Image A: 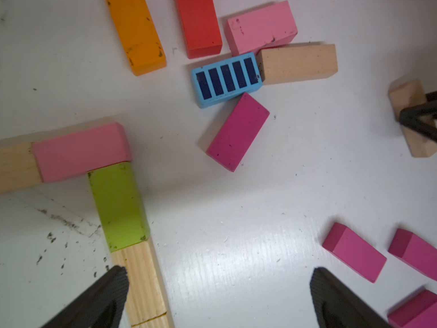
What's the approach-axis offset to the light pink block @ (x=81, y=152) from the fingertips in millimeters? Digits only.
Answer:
68
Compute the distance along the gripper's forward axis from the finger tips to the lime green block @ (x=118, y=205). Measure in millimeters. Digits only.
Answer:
55
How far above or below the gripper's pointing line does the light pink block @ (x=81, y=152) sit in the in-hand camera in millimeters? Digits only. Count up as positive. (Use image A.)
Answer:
34
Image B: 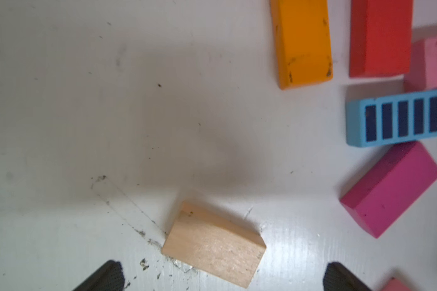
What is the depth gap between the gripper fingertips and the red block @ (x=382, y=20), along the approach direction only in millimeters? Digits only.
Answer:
80
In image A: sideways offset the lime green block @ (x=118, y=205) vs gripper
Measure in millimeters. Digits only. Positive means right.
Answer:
-78
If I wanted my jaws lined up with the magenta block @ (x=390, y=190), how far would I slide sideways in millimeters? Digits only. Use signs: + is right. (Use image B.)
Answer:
106
